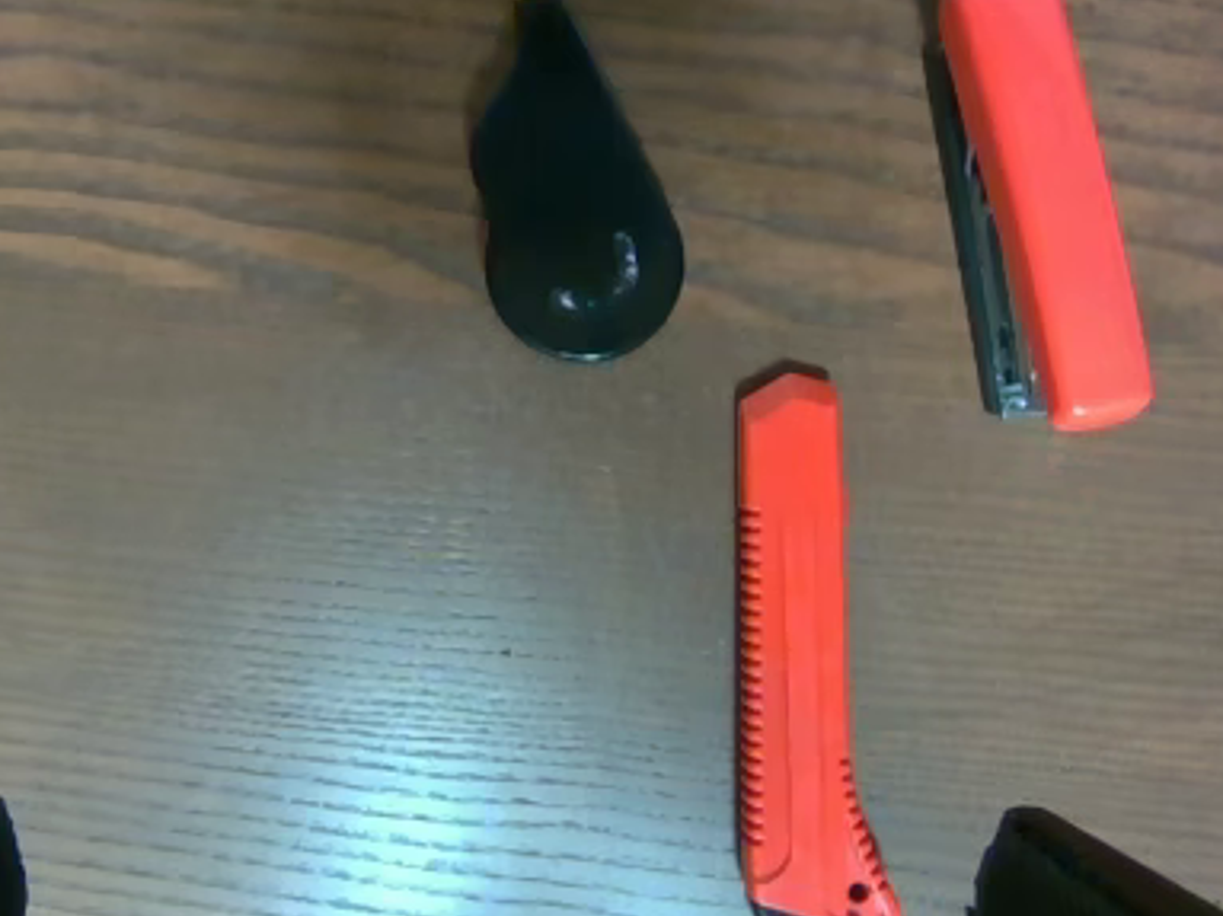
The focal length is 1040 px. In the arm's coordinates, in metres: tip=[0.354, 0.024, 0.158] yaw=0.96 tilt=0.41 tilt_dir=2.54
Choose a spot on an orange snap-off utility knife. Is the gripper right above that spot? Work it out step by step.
Orange snap-off utility knife: at (822, 892)
Spot straight below the gripper: (490, 589)
Error right in the picture: about 0.082 m
Error up in the picture: about -0.072 m
Picture right, in the arm's axes = (cos(yaw), sin(yaw)) = (cos(0.96), sin(0.96)) = (0.574, 0.819)
Picture up, in the arm's axes = (-sin(yaw), cos(yaw)) = (-0.819, 0.574)
Move = error right * picture right + error up * picture up = 0.082 * (0.574, 0.819) + (-0.072) * (-0.819, 0.574) = (0.106, 0.026) m
New position = tip + move = (0.354, 0.024) + (0.106, 0.026) = (0.460, 0.050) m
Length of the move = sqrt(0.106^2 + 0.026^2) = 0.109 m
Lined up (within 0.02 m)? 0.109 >= 0.02, so no
